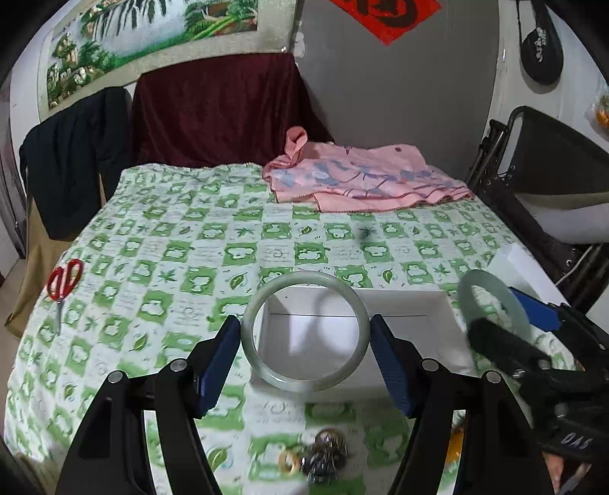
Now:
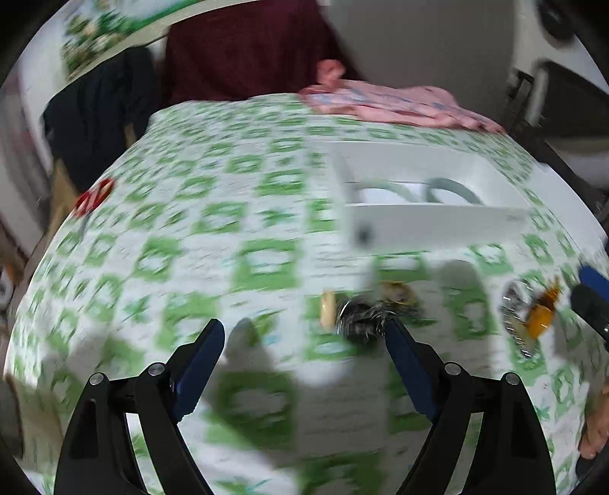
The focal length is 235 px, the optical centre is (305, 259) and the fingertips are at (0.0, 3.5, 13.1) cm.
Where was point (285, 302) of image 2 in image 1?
[235, 440]
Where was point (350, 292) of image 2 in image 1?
[289, 435]
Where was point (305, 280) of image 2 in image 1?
[251, 424]
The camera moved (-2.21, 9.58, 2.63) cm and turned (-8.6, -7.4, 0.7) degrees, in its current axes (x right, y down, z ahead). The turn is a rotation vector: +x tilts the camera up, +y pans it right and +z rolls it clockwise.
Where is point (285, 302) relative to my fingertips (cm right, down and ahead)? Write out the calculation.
In image 1: (235, 440)
Lens distortion: too large to triangulate
Depth ≈ 13.8 cm
Right of the camera = (x - centre x) · depth / focal length = (285 - 305) · 13.8 / 235 = -1.2 cm
Down from the camera = (y - centre y) · depth / focal length = (302 - 259) · 13.8 / 235 = 2.5 cm
Offset = (right, down, depth) - fingertips = (-1.2, 2.5, 13.8) - (0.0, 3.5, 13.1) = (-1.2, -1.0, 0.7) cm
Would the fingertips close on that exact spot? maybe
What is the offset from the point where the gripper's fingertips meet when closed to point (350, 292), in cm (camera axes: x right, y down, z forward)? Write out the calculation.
In image 1: (289, 435)
Lens distortion: too large to triangulate
Depth ≈ 14.2 cm
Right of the camera = (x - centre x) · depth / focal length = (350 - 305) · 14.2 / 235 = 2.7 cm
Down from the camera = (y - centre y) · depth / focal length = (292 - 259) · 14.2 / 235 = 2.0 cm
Offset = (right, down, depth) - fingertips = (2.7, 2.0, 14.2) - (0.0, 3.5, 13.1) = (2.7, -1.5, 1.1) cm
Would the fingertips close on that exact spot? maybe
